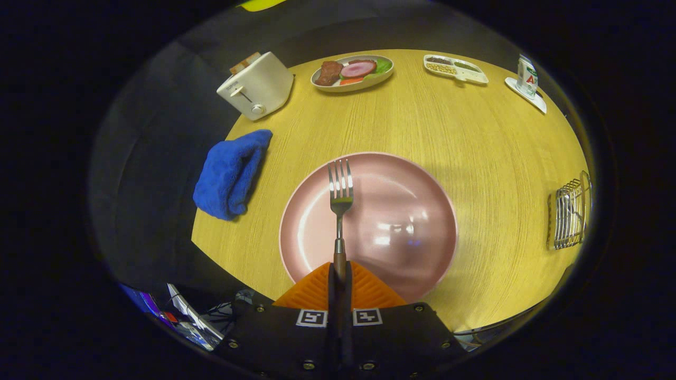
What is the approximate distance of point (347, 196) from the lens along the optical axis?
7.19 inches

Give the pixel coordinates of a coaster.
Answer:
[538,103]

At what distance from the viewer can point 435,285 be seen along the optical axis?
126 mm

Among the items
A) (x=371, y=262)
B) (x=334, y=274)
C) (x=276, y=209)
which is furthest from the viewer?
(x=276, y=209)

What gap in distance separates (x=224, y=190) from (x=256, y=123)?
9.71 inches

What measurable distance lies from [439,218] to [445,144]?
124mm

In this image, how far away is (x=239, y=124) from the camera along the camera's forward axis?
0.400 meters

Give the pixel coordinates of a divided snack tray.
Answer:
(455, 68)

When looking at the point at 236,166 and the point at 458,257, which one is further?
the point at 236,166

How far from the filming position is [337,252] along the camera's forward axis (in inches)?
5.41

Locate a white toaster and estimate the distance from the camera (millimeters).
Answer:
(255, 86), 251 millimeters

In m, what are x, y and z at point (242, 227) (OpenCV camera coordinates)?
(-0.177, 0.069, 0.258)

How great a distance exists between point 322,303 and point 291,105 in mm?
428

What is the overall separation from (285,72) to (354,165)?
1.378ft

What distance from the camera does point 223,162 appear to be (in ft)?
0.767

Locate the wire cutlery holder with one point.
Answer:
(569,214)

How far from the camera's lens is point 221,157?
239 mm

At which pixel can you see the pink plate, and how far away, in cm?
(422,211), 17.5 cm

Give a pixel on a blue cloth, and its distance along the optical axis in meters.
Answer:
[230,173], 0.228 meters

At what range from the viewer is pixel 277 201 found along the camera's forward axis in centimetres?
25.3

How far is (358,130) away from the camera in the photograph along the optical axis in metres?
0.256

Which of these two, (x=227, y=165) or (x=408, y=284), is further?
(x=227, y=165)

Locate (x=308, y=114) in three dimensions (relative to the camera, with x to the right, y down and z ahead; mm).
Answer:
(-71, -185, 308)
